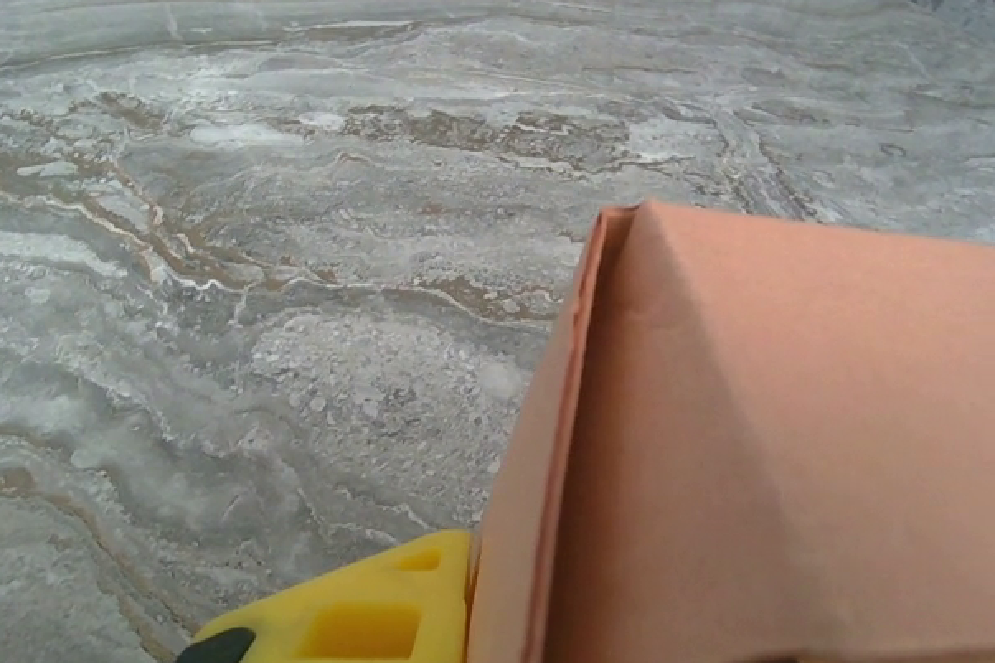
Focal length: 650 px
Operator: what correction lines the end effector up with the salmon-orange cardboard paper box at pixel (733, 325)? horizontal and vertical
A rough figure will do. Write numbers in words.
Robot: Seventeen millimetres right, fifty-three millimetres up.
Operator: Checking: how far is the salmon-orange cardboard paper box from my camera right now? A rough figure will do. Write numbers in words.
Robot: Forty-four millimetres.
